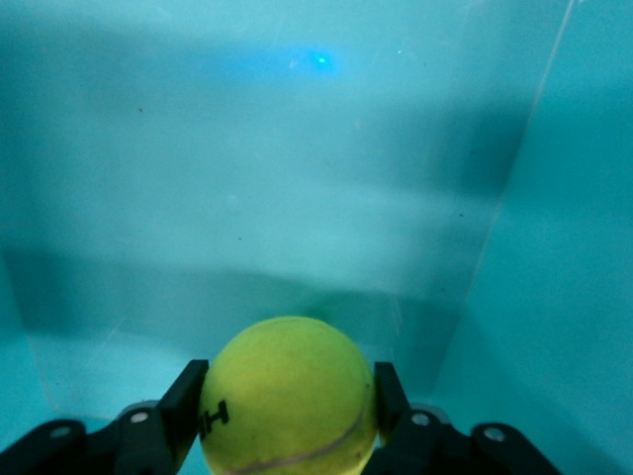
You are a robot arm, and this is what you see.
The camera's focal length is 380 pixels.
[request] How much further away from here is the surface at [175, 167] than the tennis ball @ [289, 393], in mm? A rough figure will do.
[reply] Along the optical axis, the surface at [175, 167] lies beyond the tennis ball @ [289, 393] by 40 mm.
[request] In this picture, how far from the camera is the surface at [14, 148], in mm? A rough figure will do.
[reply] From where the picture was taken, the surface at [14, 148] is about 154 mm away.
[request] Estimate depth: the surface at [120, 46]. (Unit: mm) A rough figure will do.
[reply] From the viewpoint of this photo, the surface at [120, 46] is 135 mm away.
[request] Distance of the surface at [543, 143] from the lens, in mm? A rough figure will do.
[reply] The picture puts the surface at [543, 143] at a depth of 134 mm.
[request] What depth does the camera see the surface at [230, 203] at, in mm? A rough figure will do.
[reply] The camera is separated from the surface at [230, 203] by 162 mm.
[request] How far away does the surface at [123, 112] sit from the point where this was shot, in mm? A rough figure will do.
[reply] From where the picture was taken, the surface at [123, 112] is about 146 mm away.
